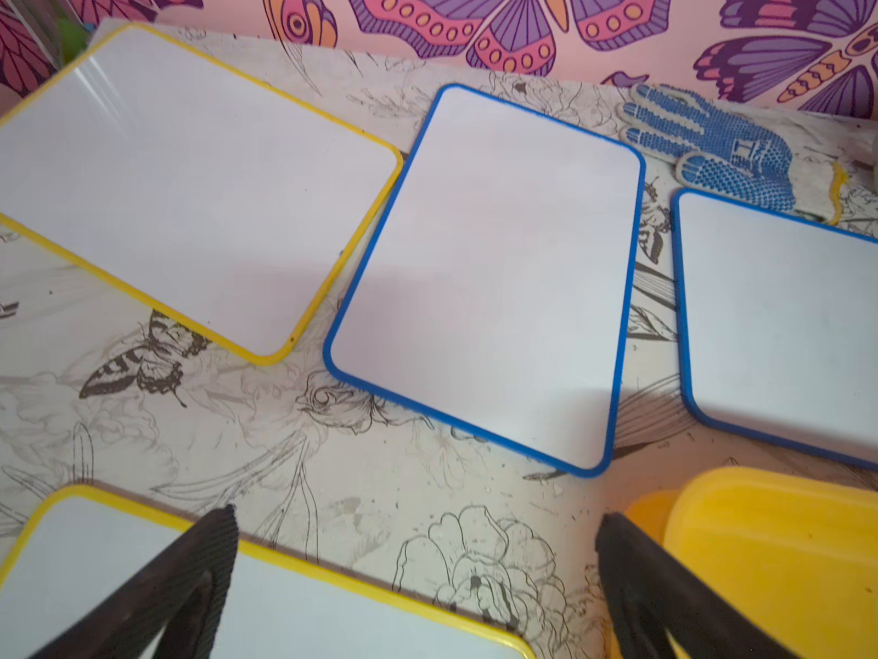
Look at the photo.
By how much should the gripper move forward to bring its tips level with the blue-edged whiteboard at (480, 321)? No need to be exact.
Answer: 19 centimetres
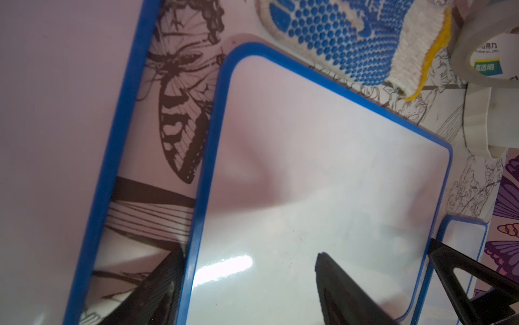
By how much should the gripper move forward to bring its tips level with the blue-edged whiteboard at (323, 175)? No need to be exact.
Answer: 5 centimetres
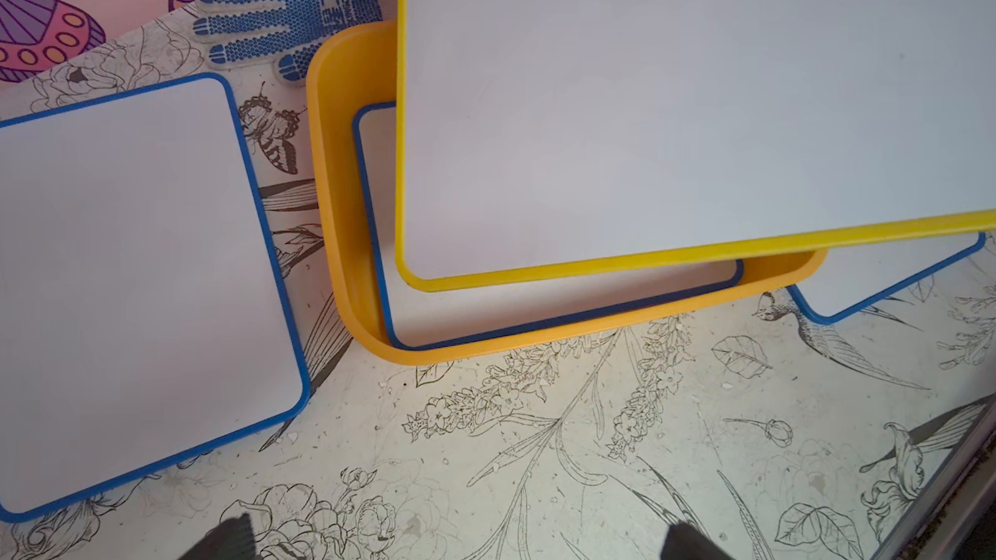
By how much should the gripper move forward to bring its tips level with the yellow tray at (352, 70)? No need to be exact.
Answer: 31 centimetres
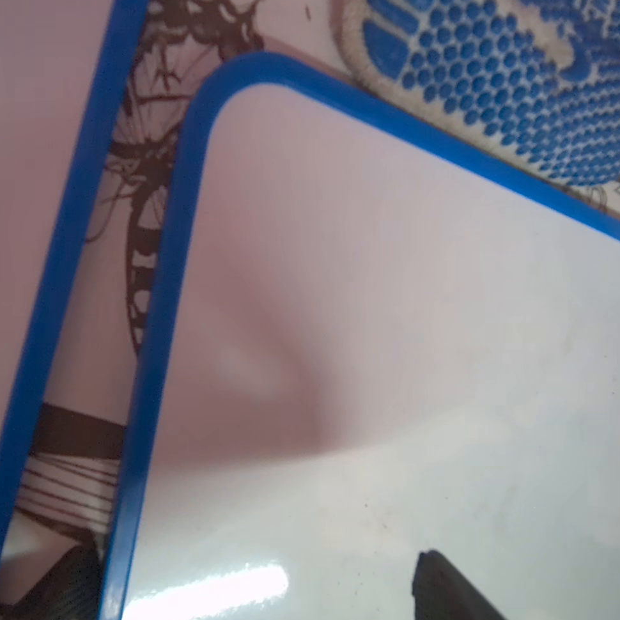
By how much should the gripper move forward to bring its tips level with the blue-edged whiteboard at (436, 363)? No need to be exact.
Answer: 4 centimetres
